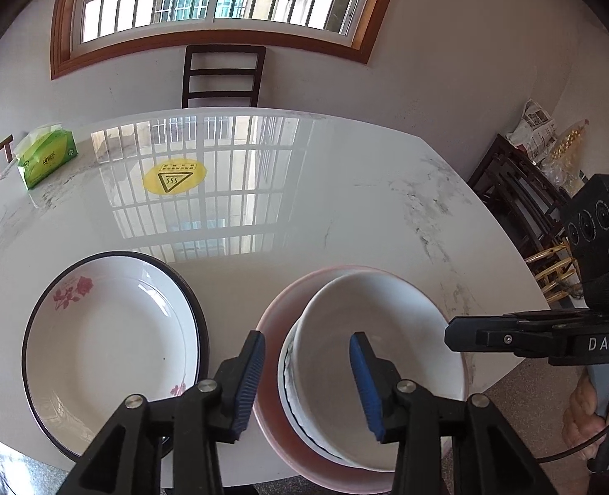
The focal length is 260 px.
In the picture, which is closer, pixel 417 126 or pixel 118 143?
pixel 118 143

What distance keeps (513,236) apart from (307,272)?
2093 mm

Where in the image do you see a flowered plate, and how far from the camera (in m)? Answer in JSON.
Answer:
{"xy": [110, 334], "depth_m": 0.162}

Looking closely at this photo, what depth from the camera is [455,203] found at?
0.48 m

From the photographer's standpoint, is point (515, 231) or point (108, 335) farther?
point (515, 231)

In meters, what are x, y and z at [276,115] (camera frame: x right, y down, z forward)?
(-0.067, -0.324, 0.560)

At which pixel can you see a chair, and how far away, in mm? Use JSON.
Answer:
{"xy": [222, 71], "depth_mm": 867}

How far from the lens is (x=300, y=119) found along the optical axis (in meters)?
0.57

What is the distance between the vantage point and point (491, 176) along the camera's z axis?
1.66 metres

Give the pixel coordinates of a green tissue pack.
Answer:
(47,159)

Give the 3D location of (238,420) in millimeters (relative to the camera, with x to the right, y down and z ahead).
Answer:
(-21, 53, 64)

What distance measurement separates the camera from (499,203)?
170.3 cm

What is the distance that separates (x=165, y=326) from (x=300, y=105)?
1236mm

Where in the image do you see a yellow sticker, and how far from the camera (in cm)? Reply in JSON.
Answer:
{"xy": [174, 176], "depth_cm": 33.1}

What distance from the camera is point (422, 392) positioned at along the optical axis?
67mm

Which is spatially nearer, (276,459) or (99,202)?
(276,459)

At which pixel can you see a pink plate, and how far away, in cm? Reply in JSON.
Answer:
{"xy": [278, 326], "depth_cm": 14.4}

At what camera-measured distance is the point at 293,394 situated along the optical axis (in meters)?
0.10

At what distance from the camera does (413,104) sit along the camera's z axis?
4.137 ft

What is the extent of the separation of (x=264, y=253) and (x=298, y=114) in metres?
0.48

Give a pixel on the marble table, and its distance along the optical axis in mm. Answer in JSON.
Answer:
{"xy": [353, 198], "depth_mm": 383}

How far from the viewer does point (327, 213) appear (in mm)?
343

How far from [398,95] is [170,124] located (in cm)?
126.2
